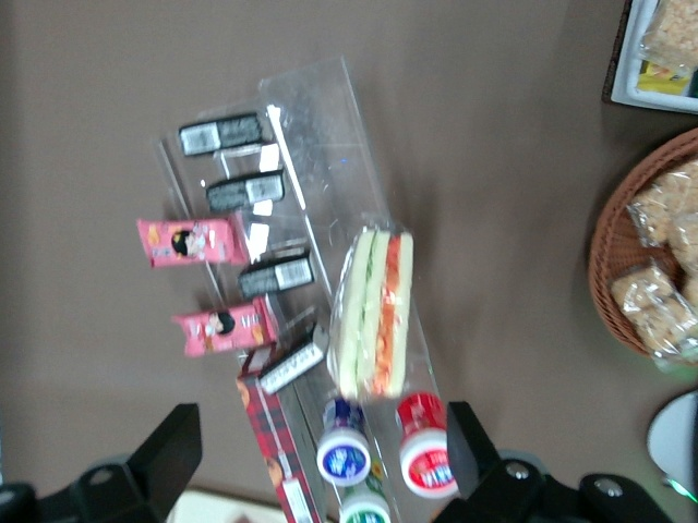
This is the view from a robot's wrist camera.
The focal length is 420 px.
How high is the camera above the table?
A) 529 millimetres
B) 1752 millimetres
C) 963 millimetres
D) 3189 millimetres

A

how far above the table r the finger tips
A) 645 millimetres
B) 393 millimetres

B

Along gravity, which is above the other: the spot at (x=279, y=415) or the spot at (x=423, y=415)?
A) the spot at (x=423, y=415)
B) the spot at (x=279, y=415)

A

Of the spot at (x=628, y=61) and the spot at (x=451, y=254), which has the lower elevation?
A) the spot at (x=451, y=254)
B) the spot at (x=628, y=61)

A

